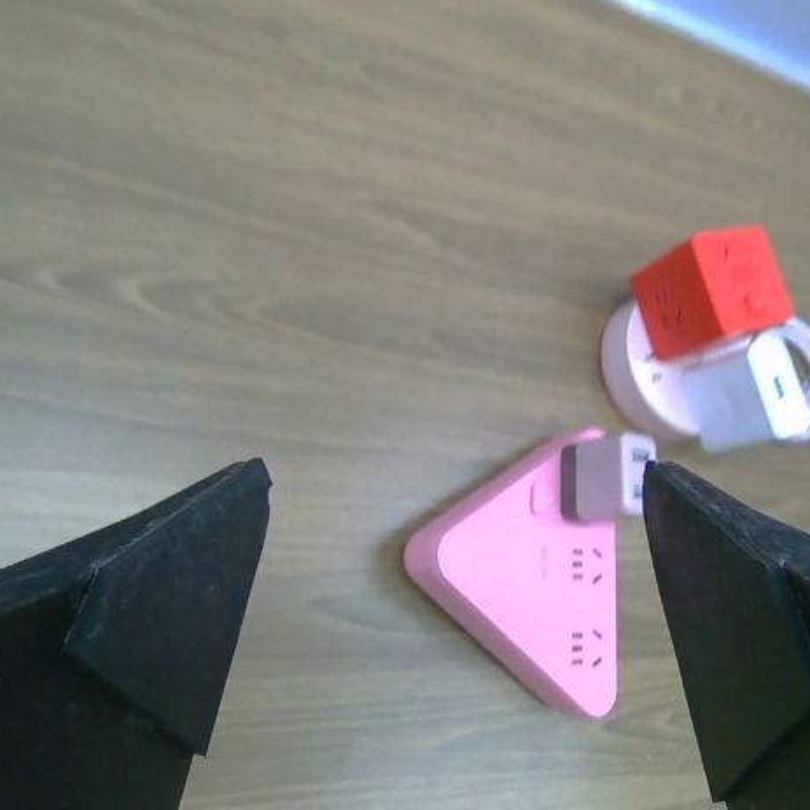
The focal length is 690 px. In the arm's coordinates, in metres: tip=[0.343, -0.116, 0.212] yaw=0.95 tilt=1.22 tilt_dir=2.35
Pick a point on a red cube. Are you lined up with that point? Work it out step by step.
Red cube: pixel (712, 289)
Spot straight below the gripper: (289, 548)
Gap right in the picture: about 0.201 m
Gap up in the picture: about 0.137 m
Picture right, in the arm's axes = (cos(yaw), sin(yaw)) = (cos(0.95), sin(0.95)) = (0.582, 0.813)
Picture up, in the arm's axes = (-sin(yaw), cos(yaw)) = (-0.813, 0.582)
Move = gap right * picture right + gap up * picture up = 0.201 * (0.582, 0.813) + 0.137 * (-0.813, 0.582) = (0.006, 0.243) m
Goal = tip + move = (0.343, -0.116) + (0.006, 0.243) = (0.349, 0.127) m
Distance to move = sqrt(0.006^2 + 0.243^2) = 0.243 m
Lined up (within 0.02 m)? 0.243 >= 0.02, so no
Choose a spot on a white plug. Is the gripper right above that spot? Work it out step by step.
White plug: pixel (604, 469)
Spot straight below the gripper: (289, 548)
Gap right in the picture: about 0.137 m
Gap up in the picture: about 0.037 m
Picture right, in the arm's axes = (cos(yaw), sin(yaw)) = (cos(0.95), sin(0.95)) = (0.582, 0.813)
Picture up, in the arm's axes = (-sin(yaw), cos(yaw)) = (-0.813, 0.582)
Move = gap right * picture right + gap up * picture up = 0.137 * (0.582, 0.813) + 0.037 * (-0.813, 0.582) = (0.050, 0.133) m
Goal = tip + move = (0.343, -0.116) + (0.050, 0.133) = (0.393, 0.017) m
Distance to move = sqrt(0.050^2 + 0.133^2) = 0.142 m
Lined up (within 0.02 m)? 0.142 >= 0.02, so no
